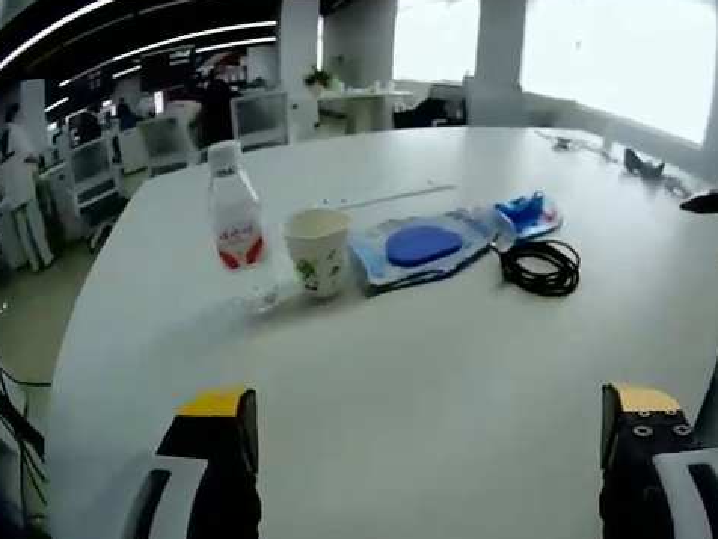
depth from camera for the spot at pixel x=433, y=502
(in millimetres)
Depth: 169mm.
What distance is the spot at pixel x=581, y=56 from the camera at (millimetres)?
1677mm.
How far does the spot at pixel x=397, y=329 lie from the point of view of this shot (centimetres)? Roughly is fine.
Somewhere near 31cm.
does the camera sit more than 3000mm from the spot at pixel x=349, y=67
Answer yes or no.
yes
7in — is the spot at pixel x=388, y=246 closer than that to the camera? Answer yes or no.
no
